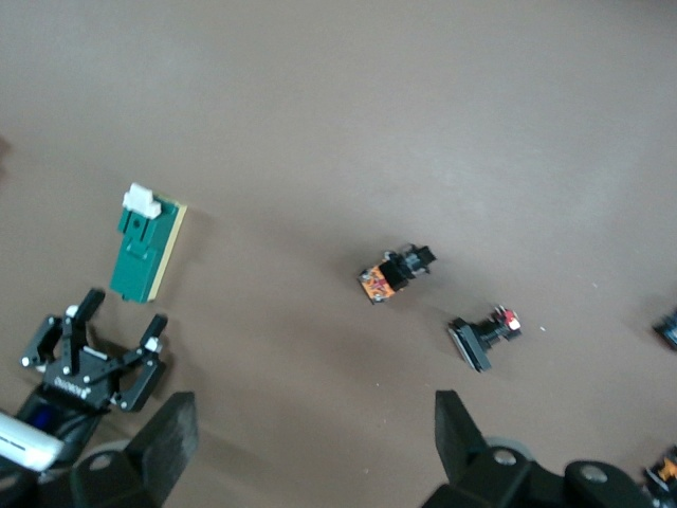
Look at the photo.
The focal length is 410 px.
[INFO] depth difference (the surface at (581, 332) farther than the surface at (193, 424)) (centimetres): 26.2
[INFO] dist the load switch near (143, 249) to the surface at (440, 214) (centimetres): 32.3
[INFO] the surface at (355, 300) / the surface at (49, 367) distance (centimetres): 34.2
